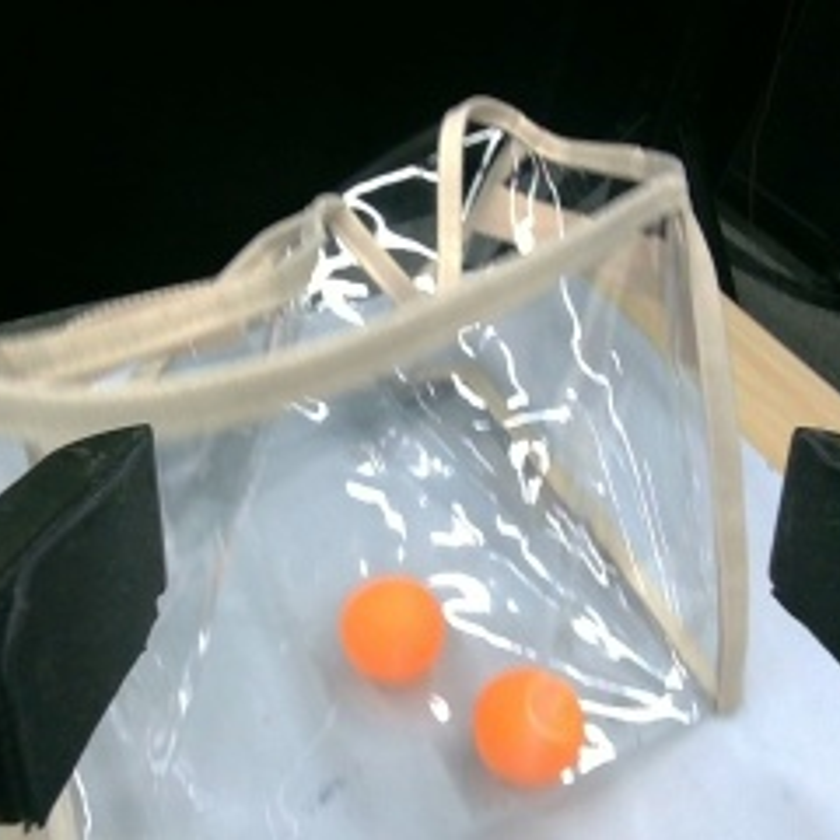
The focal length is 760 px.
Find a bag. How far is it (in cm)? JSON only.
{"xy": [435, 400], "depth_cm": 40.3}
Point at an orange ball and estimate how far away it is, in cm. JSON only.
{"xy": [526, 712], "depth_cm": 26.3}
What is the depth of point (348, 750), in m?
0.287
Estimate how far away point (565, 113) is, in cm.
154.0
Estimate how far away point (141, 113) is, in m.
1.115
